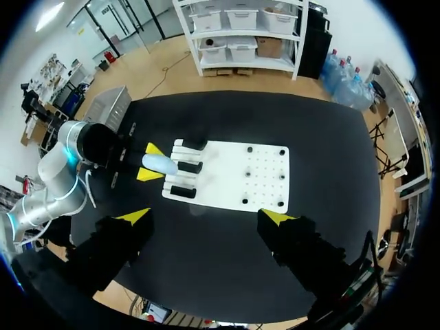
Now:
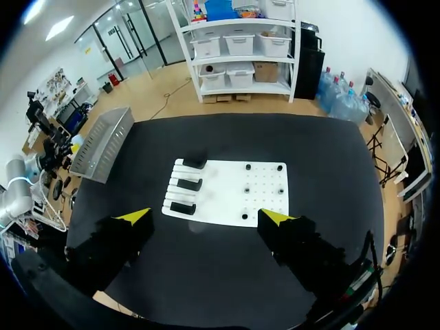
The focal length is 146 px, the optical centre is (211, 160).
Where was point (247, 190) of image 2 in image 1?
[248, 173]
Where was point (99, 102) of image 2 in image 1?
[95, 81]
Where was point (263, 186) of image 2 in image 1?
[264, 171]
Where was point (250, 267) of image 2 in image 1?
[248, 251]
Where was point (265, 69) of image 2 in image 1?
[268, 45]
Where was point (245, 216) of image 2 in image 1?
[246, 200]
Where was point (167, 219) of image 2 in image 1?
[167, 202]
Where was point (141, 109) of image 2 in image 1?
[138, 84]
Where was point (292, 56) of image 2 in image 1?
[297, 34]
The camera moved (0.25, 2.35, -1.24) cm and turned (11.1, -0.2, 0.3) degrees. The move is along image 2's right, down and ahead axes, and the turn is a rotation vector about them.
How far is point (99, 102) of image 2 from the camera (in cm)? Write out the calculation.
In image 1: (95, 81)
Lens distortion: too large to triangulate
Depth ≈ 286.8 cm
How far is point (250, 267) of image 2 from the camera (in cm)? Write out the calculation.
In image 1: (248, 251)
Lens distortion: too large to triangulate
Depth ≈ 23.6 cm
